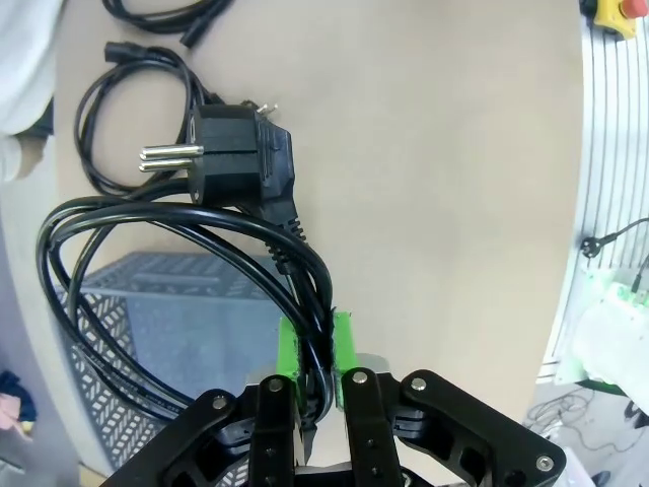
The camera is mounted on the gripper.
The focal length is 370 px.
pixel (485,162) camera range: 340 mm
sensor-to-pixel (40,216) distance: 1277 mm
depth to pixel (12,225): 1289 mm
